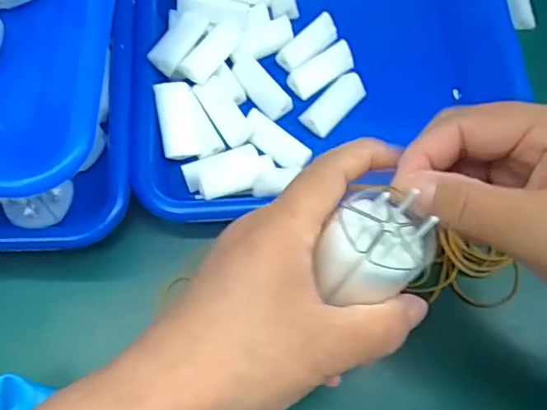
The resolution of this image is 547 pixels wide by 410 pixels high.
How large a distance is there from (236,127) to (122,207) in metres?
0.086

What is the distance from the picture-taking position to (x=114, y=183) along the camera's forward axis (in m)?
0.308

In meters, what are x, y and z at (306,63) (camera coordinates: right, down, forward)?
(0.022, -0.094, 0.364)

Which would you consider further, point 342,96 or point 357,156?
point 342,96

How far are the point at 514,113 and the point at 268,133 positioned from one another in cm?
15.9

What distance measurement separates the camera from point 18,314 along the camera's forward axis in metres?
0.359

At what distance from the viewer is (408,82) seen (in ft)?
1.217

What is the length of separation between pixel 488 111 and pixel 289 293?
0.109m

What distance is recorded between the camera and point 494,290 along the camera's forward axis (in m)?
0.342

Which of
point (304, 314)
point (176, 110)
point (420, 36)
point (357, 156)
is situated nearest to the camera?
point (304, 314)

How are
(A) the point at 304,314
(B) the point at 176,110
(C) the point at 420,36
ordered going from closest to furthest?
1. (A) the point at 304,314
2. (B) the point at 176,110
3. (C) the point at 420,36

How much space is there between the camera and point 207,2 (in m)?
0.360

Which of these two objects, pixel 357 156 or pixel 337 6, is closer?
pixel 357 156

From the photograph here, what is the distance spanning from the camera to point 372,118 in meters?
0.360

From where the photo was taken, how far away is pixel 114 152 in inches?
12.48

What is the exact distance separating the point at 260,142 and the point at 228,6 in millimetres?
98

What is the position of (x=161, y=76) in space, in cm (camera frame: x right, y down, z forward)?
(-6.9, -7.9, 33.8)

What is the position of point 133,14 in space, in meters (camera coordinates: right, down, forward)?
(-0.090, -0.122, 0.350)

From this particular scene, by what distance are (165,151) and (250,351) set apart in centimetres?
16.5

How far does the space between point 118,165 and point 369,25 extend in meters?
0.201

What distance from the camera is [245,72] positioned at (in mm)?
358

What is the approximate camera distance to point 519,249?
0.681ft

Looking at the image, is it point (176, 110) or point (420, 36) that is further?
point (420, 36)
